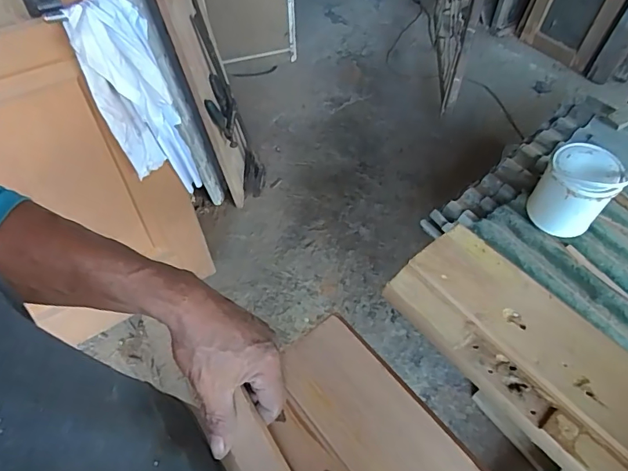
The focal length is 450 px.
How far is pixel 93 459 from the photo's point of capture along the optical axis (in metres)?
0.281

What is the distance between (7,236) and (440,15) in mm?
2526

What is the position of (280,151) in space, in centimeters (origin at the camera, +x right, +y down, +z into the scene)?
(-14.3, -36.0, 192.4)

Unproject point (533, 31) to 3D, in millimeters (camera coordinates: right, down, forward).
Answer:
(1219, -1133, 2458)

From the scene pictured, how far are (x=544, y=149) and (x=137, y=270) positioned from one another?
1499 mm

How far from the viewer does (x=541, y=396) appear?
0.451 metres

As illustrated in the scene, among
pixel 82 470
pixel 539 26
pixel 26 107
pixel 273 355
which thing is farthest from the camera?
pixel 539 26

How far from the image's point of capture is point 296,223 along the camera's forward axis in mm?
1670

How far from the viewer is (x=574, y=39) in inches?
90.48

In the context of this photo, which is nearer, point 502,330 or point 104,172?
point 502,330

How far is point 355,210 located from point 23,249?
1.428m

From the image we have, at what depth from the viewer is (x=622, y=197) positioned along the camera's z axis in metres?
1.367

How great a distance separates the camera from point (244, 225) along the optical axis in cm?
167.9

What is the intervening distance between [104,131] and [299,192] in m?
0.878

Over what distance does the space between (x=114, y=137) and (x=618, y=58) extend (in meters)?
2.377

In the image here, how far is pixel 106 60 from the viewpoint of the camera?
92.3 centimetres

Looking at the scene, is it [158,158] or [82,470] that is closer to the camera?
[82,470]

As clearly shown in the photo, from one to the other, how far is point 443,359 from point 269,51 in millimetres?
1525

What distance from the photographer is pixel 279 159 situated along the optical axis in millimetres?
1904

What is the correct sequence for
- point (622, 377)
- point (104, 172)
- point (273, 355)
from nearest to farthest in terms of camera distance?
point (273, 355) → point (622, 377) → point (104, 172)

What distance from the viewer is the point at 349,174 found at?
1.851 m

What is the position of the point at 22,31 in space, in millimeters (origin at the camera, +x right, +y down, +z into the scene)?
(-575, -404, 876)

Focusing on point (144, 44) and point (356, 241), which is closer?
point (144, 44)
